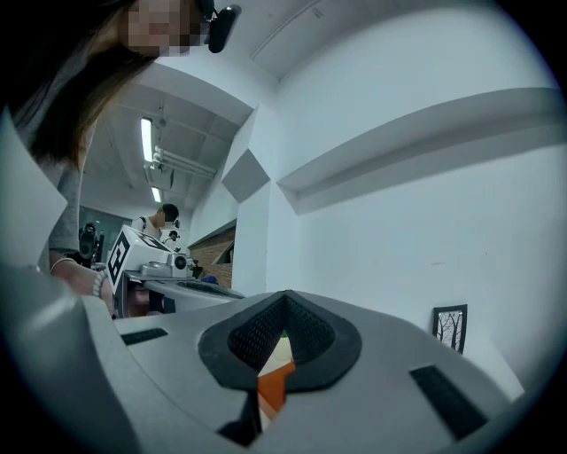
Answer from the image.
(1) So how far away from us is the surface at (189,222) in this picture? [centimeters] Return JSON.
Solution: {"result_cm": 431.7}
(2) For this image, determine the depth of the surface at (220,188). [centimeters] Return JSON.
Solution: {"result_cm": 184.5}
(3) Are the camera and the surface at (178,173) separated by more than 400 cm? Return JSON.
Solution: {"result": false}
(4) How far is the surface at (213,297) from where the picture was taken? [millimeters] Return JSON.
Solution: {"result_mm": 97}
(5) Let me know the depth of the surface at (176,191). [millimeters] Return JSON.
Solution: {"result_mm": 3414}
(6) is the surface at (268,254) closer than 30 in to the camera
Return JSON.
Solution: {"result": true}
